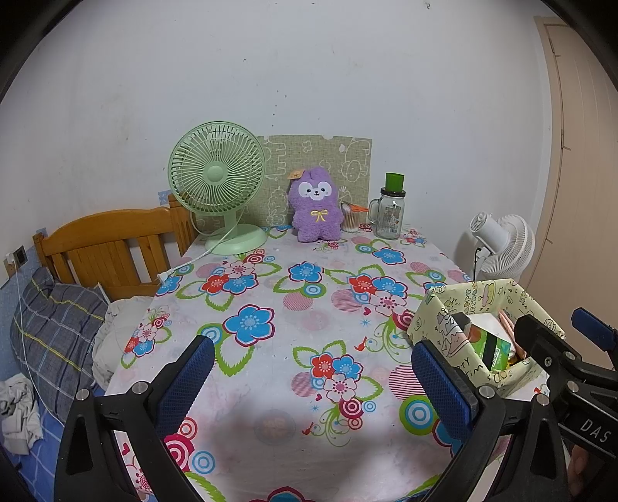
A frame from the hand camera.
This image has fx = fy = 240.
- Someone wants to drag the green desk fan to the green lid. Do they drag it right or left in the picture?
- right
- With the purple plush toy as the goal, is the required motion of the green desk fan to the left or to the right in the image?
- right
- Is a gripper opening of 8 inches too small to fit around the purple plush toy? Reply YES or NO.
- NO
